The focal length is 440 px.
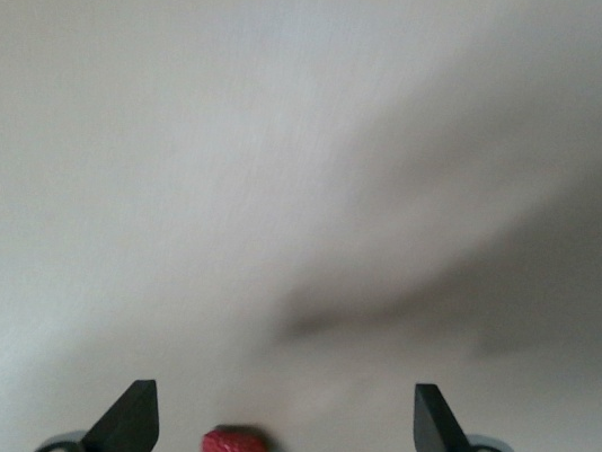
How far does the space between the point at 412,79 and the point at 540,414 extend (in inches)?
6.05

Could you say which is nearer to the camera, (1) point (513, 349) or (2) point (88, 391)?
(1) point (513, 349)

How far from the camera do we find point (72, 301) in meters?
0.234

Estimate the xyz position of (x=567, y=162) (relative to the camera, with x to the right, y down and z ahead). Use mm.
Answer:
(101, -24, 161)

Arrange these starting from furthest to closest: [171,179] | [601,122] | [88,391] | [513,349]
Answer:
[88,391] > [171,179] > [513,349] > [601,122]

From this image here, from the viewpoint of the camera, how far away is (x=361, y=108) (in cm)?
17.6

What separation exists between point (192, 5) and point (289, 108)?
59mm

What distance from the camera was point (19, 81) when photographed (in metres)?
0.212

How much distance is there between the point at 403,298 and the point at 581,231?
7.5 centimetres

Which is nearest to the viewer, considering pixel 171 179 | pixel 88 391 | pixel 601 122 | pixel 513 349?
pixel 601 122

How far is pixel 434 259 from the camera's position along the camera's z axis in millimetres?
182

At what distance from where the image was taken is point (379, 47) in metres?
0.169

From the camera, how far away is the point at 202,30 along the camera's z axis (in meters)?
0.185

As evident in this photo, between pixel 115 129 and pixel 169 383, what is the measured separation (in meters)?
0.132

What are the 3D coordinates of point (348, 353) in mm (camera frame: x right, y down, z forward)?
(22, 59, 201)

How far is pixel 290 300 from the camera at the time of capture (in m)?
0.203

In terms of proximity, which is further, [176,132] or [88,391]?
[88,391]

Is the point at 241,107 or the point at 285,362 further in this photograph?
the point at 285,362

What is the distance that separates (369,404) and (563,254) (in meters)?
0.109

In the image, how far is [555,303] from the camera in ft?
0.568

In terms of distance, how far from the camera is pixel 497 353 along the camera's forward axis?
7.24 inches

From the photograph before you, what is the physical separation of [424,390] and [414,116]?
10.2 centimetres

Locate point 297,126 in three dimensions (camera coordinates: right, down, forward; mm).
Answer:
(-1, -42, 184)
